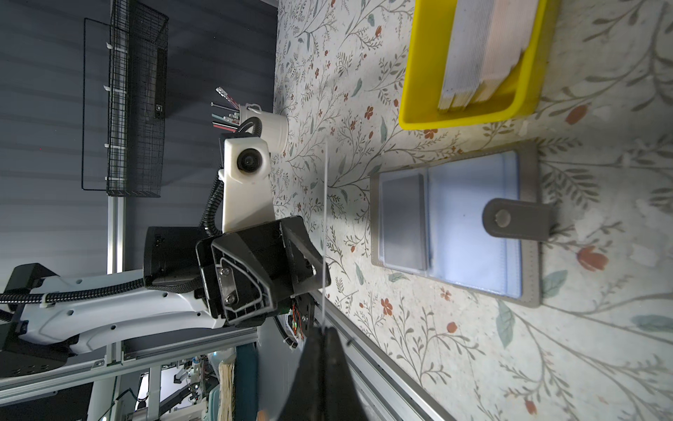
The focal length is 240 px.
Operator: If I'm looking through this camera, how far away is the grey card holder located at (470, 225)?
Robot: About 187 mm from the camera.
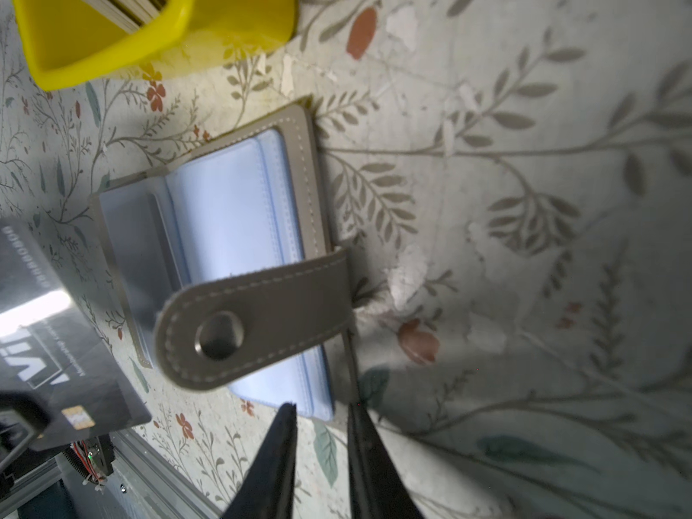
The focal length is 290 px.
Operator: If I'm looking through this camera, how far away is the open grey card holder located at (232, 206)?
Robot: About 102 mm from the camera.
